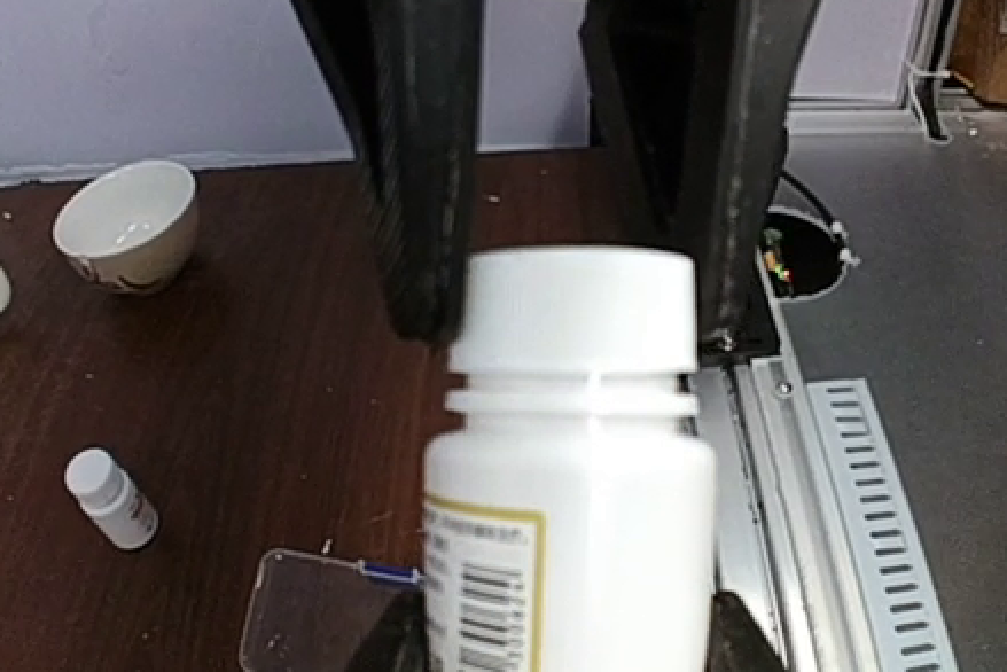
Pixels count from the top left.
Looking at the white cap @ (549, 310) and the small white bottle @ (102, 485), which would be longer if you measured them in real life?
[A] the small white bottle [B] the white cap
A
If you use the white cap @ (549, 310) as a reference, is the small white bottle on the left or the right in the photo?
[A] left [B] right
A
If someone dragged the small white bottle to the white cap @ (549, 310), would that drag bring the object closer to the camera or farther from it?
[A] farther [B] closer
B
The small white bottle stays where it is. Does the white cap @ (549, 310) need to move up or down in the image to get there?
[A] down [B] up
A
